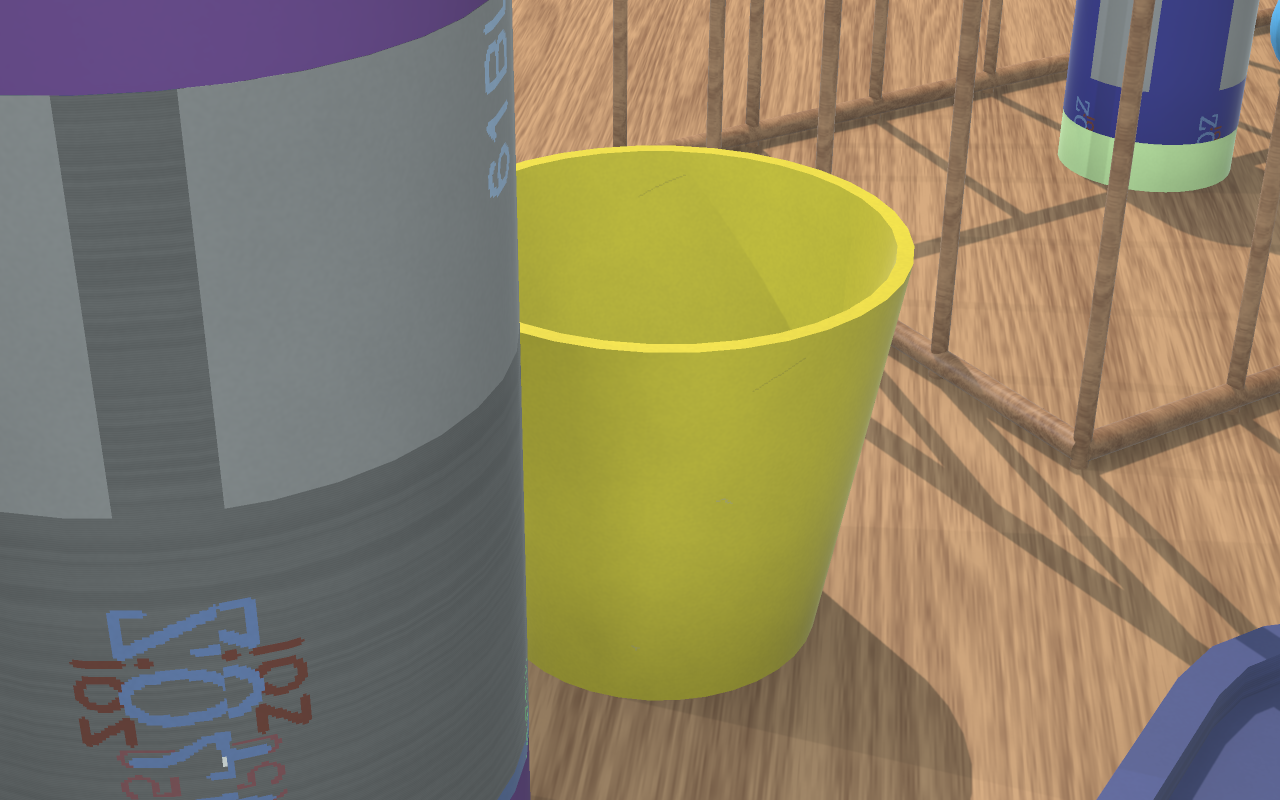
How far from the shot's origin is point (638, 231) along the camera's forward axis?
383mm

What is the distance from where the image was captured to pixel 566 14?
71.2 centimetres

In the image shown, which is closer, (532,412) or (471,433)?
(471,433)

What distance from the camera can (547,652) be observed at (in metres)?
0.355

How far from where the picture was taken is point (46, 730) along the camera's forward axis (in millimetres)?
224

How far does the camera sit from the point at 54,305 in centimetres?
19.6

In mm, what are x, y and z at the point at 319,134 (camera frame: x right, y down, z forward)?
(-33, -27, 196)

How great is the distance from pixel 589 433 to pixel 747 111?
0.295 metres

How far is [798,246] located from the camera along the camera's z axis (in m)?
0.373

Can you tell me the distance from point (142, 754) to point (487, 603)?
0.047m

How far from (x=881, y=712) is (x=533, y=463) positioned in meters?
0.082

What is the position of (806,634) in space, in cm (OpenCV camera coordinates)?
(3.2, 4.5, 36.7)

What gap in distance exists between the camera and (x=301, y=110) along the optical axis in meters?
0.194

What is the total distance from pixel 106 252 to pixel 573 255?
192 mm

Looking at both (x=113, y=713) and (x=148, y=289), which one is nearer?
(x=148, y=289)

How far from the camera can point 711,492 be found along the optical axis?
32.2cm
